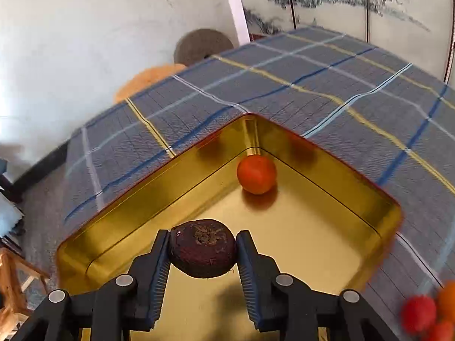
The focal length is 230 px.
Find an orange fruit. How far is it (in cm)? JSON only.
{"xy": [257, 171], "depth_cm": 19.9}
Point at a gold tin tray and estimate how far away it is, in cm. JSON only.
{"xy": [327, 224], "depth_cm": 17.2}
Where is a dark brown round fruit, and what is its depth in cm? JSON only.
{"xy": [203, 250], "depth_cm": 10.2}
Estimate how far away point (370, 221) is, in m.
0.152
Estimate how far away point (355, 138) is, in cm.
22.2
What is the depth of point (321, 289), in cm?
14.2
